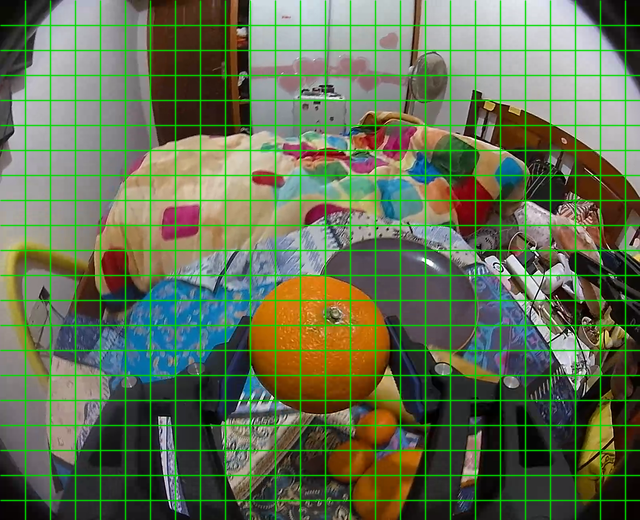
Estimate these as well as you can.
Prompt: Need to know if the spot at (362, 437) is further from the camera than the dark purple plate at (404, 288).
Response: nope

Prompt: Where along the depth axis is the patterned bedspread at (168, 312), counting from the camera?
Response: 0.257 metres

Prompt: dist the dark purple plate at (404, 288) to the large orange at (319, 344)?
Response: 0.238 metres

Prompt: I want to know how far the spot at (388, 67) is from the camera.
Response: 1.567 metres

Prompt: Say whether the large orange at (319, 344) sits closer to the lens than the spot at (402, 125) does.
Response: yep

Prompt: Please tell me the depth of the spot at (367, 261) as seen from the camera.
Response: 0.324 metres

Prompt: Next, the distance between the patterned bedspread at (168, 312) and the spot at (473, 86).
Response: 1.950 metres

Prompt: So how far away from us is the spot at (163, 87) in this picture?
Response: 1.588 metres

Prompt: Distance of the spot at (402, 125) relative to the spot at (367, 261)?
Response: 0.746 metres

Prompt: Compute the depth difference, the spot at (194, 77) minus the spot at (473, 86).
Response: 0.522 metres

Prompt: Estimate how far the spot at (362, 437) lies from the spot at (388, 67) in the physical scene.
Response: 2.315 metres

